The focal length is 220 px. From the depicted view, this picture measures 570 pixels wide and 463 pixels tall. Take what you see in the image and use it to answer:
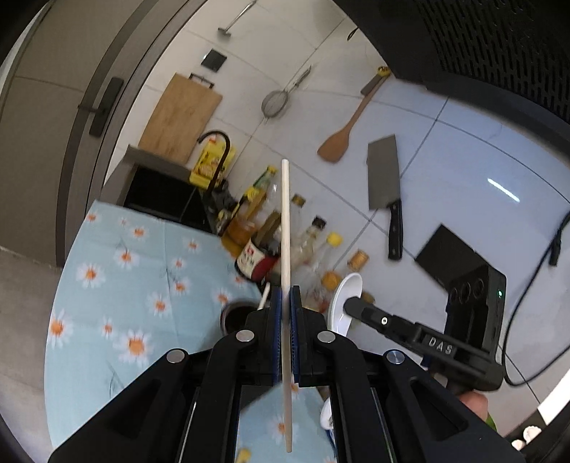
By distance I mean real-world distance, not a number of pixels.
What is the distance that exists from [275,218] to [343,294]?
1.210 ft

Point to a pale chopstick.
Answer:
[285,220]

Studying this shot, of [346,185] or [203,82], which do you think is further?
[203,82]

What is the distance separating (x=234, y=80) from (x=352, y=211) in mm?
814

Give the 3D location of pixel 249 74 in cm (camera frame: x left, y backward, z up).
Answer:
(16.8, -83.8, 72.9)

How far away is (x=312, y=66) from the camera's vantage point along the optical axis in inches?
32.76

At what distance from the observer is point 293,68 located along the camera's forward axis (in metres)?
0.894

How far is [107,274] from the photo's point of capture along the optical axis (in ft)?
1.023

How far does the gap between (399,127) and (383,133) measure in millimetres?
49

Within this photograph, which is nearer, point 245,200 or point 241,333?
point 241,333

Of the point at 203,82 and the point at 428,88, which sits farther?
the point at 203,82

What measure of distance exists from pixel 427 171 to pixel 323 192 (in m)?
0.286

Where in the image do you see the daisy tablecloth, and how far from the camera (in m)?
(116, 285), 0.310 m

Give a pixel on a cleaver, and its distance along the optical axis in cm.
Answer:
[385, 184], 44.8 cm

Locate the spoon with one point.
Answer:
(346,299)

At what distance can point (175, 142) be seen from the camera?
862 mm

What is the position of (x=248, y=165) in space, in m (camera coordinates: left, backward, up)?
(0.166, -0.972, 0.298)

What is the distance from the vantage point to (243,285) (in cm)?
55.9

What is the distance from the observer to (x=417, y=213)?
0.391m

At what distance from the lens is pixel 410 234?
39.3cm

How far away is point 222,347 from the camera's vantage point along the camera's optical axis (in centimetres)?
7.2
